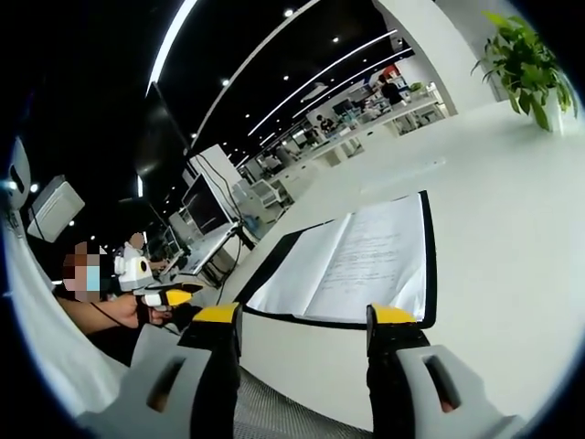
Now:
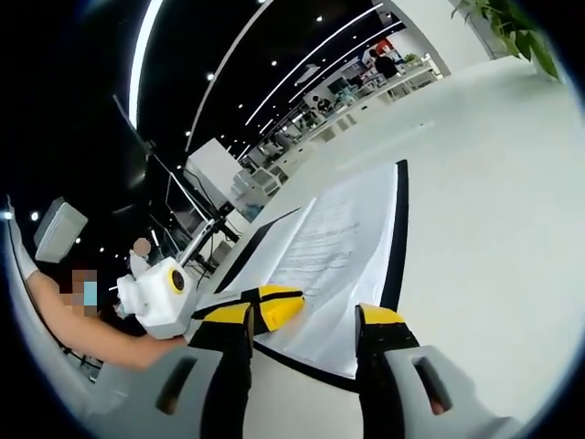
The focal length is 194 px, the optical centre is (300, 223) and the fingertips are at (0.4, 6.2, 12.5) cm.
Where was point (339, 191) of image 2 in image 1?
[375, 209]
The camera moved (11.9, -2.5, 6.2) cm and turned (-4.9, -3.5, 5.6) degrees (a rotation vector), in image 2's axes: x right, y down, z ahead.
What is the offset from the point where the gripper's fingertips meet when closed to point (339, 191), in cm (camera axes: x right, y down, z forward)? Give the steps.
Same point in image 1: (375, 209)
Lens distortion: too large to triangulate
Estimated depth ~ 34.6 cm
Right of the camera ~ 7.1 cm
Down from the camera ~ -5.9 cm
Offset = (right, down, depth) - fingertips = (7.1, -5.9, 34.6) - (0.4, 6.2, 12.5) = (6.7, -12.1, 22.1) cm
If I closed now, would that point be between the fingertips? no
